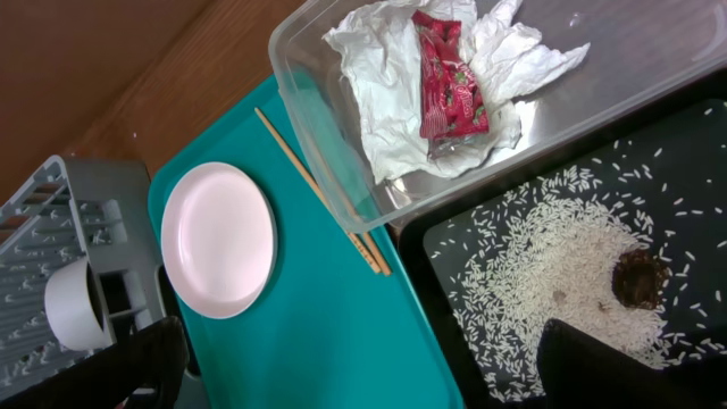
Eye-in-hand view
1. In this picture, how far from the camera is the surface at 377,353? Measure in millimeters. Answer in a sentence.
It's roughly 365 millimetres from the lens.
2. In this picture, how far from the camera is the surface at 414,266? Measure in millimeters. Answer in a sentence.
It's roughly 342 millimetres from the lens.
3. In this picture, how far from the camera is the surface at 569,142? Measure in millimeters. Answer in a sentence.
It's roughly 293 millimetres from the lens.
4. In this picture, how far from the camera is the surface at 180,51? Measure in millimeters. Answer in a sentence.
It's roughly 503 millimetres from the lens.
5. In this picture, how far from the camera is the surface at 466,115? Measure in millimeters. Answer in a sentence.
It's roughly 281 millimetres from the lens.
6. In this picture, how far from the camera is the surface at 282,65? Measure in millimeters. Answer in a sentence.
It's roughly 304 millimetres from the lens.
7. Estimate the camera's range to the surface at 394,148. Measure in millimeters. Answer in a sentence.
It's 346 millimetres away.
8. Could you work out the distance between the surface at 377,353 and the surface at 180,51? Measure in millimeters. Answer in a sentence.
I'd say 466 millimetres.
